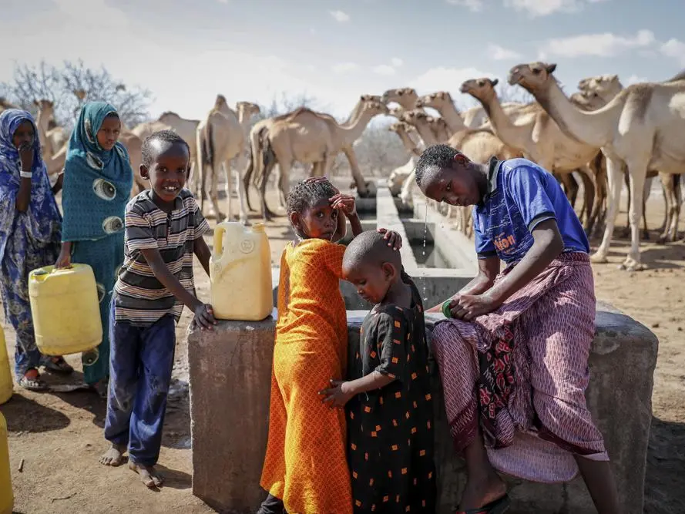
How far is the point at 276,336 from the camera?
2.30 meters

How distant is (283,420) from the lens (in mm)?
2240

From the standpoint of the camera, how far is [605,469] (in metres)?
2.01

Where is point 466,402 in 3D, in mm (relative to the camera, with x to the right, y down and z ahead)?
(469, 551, 2105)

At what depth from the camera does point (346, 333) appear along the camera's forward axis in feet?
7.45

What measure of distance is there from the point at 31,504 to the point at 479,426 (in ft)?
7.04

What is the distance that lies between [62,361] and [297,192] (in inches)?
117

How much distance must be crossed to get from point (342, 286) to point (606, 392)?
2.32m

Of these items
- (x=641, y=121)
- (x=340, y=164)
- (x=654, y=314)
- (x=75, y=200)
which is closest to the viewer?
(x=75, y=200)

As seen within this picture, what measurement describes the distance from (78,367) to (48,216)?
126 cm

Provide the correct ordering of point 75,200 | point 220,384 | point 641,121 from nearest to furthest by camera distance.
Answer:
point 220,384
point 75,200
point 641,121

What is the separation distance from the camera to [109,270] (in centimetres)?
382

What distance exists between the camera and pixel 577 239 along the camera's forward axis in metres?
2.15

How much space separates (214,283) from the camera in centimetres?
238

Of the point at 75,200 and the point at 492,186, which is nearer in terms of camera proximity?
the point at 492,186

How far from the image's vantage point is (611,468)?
234 cm

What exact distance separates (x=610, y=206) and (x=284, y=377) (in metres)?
7.50

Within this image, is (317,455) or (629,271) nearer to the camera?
(317,455)

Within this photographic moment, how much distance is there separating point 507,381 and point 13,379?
376 cm

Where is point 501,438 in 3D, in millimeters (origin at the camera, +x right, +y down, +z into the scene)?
(597, 681, 2085)

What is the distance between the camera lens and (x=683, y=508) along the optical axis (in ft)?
8.65

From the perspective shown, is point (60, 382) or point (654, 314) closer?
point (60, 382)

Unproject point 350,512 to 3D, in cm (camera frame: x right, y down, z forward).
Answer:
(3, 96, 207)
